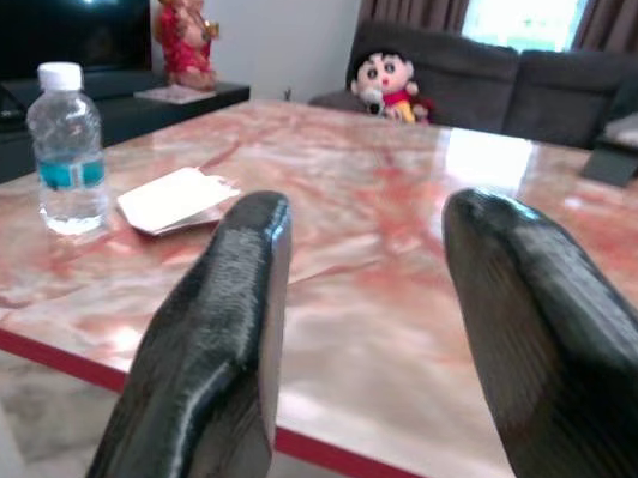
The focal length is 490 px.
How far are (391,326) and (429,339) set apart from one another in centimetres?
2.7

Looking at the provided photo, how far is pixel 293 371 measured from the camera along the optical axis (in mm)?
289

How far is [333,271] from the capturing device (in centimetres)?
40.3

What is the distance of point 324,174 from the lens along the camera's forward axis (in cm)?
63.5

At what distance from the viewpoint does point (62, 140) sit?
376mm

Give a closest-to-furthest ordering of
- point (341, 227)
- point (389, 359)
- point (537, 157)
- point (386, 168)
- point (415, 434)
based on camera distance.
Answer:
point (415, 434) → point (389, 359) → point (341, 227) → point (386, 168) → point (537, 157)

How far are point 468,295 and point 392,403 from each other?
0.204m

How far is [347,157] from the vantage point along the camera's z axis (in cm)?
72.0

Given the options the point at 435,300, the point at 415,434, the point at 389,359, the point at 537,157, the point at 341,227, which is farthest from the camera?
the point at 537,157

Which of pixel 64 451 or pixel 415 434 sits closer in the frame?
pixel 415 434

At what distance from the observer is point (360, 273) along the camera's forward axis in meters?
0.405

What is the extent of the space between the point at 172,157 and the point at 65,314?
355mm

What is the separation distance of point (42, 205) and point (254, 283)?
1.349ft

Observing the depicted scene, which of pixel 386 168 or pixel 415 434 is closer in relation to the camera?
pixel 415 434

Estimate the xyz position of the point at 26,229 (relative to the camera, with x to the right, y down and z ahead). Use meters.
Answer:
(-0.252, -0.008, 0.410)

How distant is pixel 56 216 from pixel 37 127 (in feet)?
0.248

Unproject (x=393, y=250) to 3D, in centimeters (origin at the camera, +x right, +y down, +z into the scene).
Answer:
(6.8, 1.0, 44.9)

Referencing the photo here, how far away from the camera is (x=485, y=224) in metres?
0.081

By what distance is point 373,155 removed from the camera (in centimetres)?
75.1

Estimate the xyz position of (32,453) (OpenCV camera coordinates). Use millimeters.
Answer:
(-586, 439, 992)

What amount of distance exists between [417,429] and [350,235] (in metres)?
0.233

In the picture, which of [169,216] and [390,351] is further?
[169,216]

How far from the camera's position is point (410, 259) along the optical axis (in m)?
0.438
